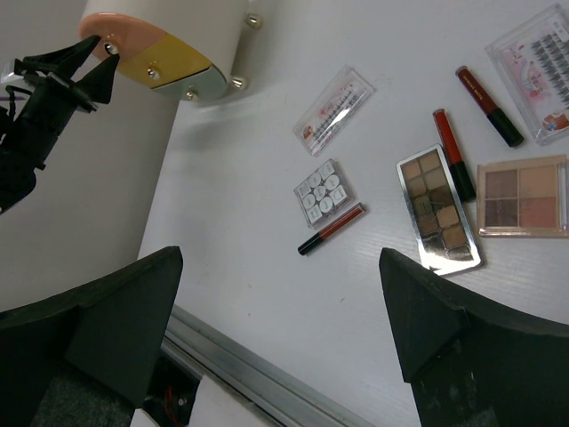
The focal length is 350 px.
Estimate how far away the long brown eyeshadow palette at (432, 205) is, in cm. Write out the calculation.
Physical span ≈ 12.8 cm
Opposite edges: (415, 156), (455, 271)
Span in pixels = √((455 − 415)² + (271 − 156)²) = 122 px
Depth = focal length × physical span / span in pixels = 350 × 12.8 / 122 = 36.7 cm
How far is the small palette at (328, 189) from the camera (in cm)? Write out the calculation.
Physical span ≈ 7.0 cm
Opposite edges: (301, 207), (345, 179)
Span in pixels = √((345 − 301)² + (207 − 179)²) = 52 px
Depth = focal length × physical span / span in pixels = 350 × 7.0 / 52 = 47.1 cm
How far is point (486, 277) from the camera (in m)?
0.309
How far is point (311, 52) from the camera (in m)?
0.539
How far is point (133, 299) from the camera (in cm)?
10.5
